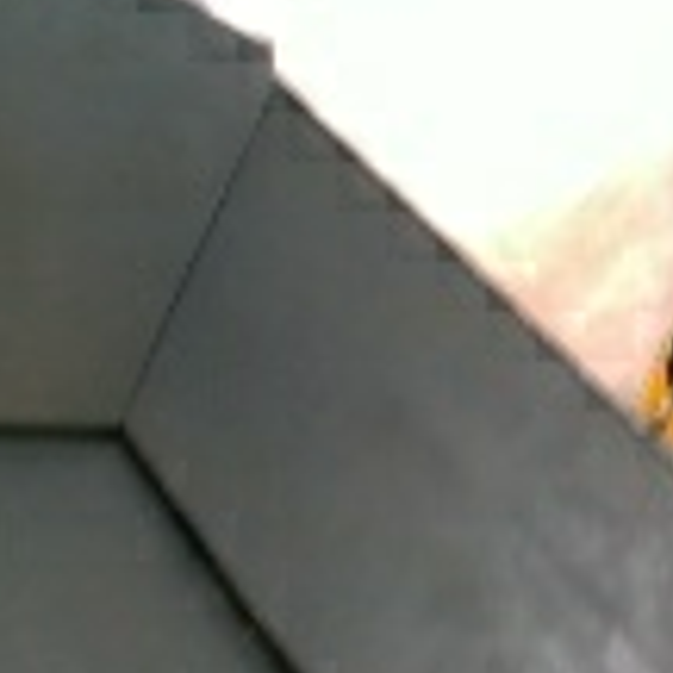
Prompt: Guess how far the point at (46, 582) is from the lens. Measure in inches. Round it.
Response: 17

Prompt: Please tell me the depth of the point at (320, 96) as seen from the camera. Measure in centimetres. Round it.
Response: 77

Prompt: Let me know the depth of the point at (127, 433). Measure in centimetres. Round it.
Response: 55

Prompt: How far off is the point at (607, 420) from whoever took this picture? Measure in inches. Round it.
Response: 20

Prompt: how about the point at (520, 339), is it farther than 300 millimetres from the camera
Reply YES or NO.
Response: YES

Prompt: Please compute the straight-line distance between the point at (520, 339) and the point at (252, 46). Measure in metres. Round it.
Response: 0.24

